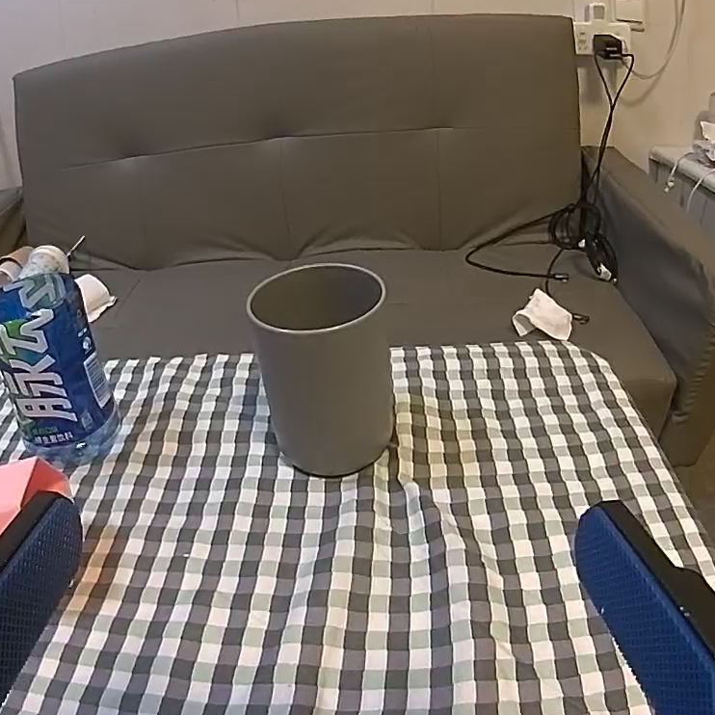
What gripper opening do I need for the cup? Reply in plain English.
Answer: The true width of the cup is 6.7 centimeters.
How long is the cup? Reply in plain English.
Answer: Measured along its longest side, the cup is about 11.9 centimeters.
